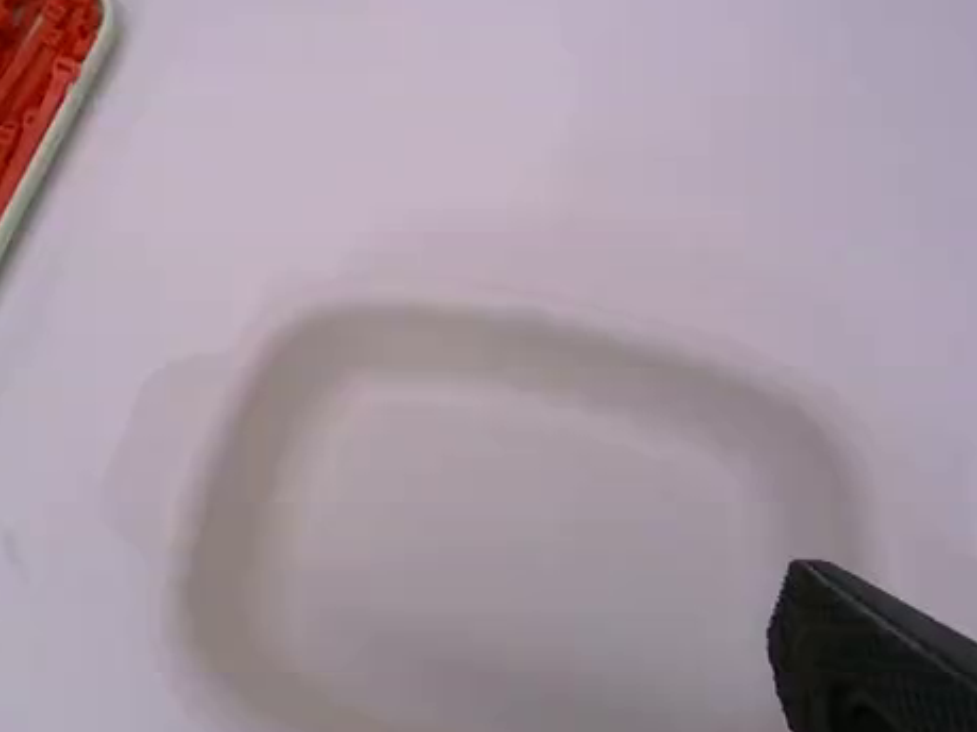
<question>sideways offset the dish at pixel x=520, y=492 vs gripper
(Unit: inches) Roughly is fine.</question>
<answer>right by 2 in</answer>
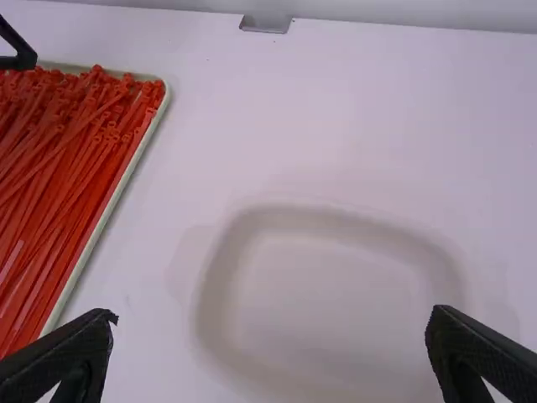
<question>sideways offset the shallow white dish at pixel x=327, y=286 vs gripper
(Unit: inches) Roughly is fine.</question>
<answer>right by 2 in</answer>
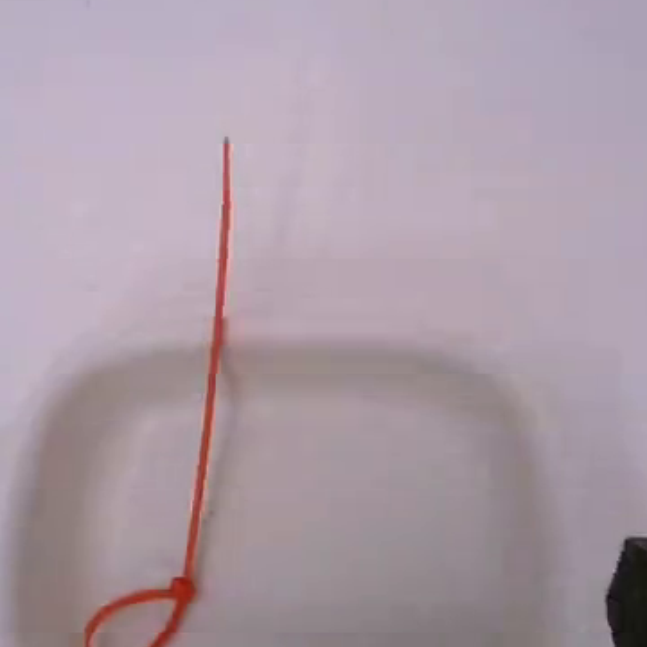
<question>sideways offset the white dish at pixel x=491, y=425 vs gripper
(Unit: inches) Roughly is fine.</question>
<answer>right by 3 in</answer>
